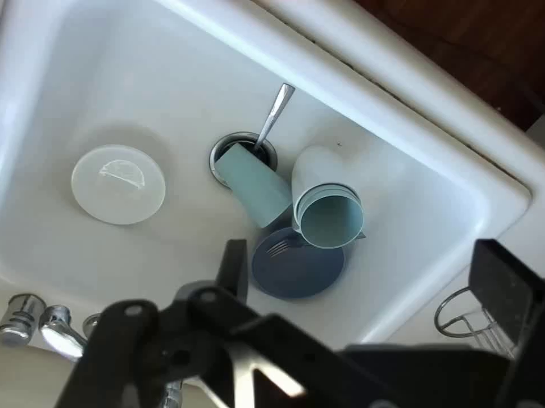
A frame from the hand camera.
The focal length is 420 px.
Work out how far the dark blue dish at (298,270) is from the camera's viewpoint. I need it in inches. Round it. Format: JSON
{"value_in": 32}
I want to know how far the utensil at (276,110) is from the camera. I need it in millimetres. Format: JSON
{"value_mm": 648}
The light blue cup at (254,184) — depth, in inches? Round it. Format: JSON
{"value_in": 26}
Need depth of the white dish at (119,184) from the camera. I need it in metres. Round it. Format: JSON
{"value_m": 0.68}
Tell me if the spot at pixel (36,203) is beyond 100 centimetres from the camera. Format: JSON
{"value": false}
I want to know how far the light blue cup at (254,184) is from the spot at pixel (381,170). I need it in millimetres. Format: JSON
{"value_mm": 228}
